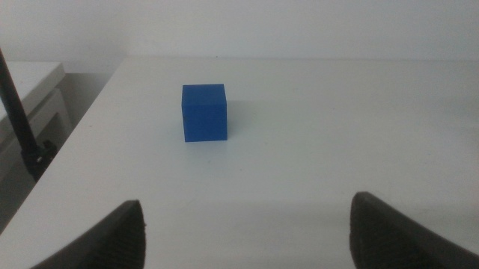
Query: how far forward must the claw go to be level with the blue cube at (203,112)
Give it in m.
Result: Roughly 0.26 m.
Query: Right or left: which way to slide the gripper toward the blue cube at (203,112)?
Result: Left.
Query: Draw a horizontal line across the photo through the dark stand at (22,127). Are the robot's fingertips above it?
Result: No.
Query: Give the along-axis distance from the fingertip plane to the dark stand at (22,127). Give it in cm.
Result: Roughly 32 cm.
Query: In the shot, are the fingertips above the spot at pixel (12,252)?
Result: Yes.
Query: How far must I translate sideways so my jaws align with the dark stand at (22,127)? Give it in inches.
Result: 11 in left.
